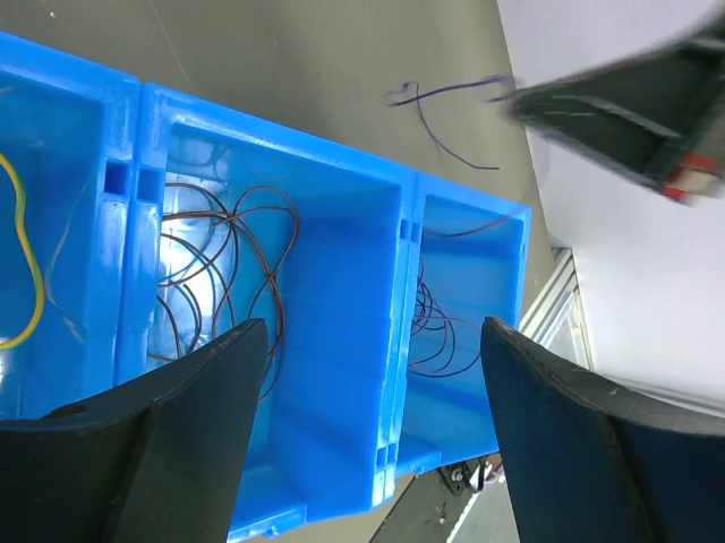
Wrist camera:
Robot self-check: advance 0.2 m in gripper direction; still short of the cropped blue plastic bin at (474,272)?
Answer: No.
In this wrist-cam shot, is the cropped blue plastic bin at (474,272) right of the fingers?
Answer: Yes.
